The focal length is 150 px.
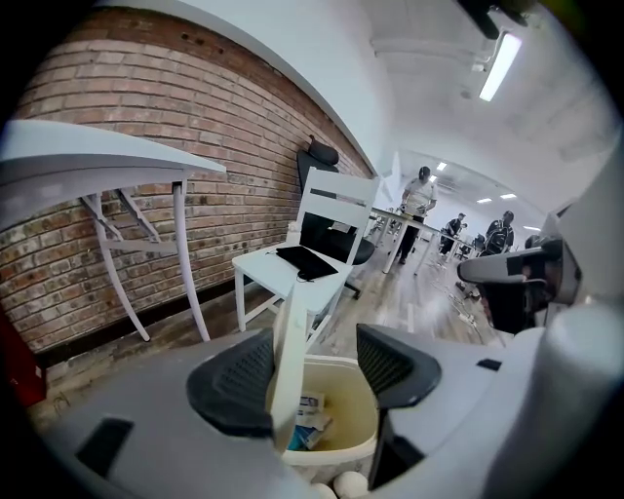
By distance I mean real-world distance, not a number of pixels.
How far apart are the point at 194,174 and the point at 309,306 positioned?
733 mm

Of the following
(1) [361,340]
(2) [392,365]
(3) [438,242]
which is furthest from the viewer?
(3) [438,242]

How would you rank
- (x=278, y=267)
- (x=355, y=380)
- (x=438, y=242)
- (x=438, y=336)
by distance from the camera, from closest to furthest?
(x=355, y=380), (x=278, y=267), (x=438, y=336), (x=438, y=242)

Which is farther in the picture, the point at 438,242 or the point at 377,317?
the point at 438,242

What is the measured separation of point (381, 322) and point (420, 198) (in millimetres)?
2002

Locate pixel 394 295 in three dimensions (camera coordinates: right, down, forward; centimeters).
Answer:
(79.1, 43.3, 131.9)

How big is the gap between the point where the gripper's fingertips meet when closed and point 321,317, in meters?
0.87

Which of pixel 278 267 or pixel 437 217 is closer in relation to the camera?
pixel 278 267

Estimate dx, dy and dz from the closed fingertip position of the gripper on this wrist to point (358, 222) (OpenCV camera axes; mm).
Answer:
(193, -188, 540)

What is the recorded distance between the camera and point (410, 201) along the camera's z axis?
201.2 cm

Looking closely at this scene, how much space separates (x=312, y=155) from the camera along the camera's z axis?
37.16 inches

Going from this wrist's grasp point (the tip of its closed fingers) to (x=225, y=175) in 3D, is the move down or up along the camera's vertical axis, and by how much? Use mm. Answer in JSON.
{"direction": "up", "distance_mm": 443}

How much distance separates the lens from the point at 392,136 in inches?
89.30

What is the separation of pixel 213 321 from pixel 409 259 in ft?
10.38

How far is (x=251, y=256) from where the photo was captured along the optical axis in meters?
0.56

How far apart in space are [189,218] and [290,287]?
595 millimetres

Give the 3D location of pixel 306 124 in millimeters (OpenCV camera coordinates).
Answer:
(-57, -960, 897)

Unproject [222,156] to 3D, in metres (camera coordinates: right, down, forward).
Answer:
(-0.447, -0.469, 0.576)

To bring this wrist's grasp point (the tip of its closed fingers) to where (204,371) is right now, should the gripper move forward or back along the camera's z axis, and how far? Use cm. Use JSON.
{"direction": "back", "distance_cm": 6.2}

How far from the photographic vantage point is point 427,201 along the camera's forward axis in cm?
186.0

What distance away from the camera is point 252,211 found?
2.836 feet

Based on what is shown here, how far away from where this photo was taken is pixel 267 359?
0.09 metres

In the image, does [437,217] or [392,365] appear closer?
[392,365]

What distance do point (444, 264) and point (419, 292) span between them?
274.0 centimetres

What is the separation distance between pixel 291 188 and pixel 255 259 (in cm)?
72.9

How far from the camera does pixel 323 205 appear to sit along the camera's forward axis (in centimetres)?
71.2

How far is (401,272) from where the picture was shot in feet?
6.38
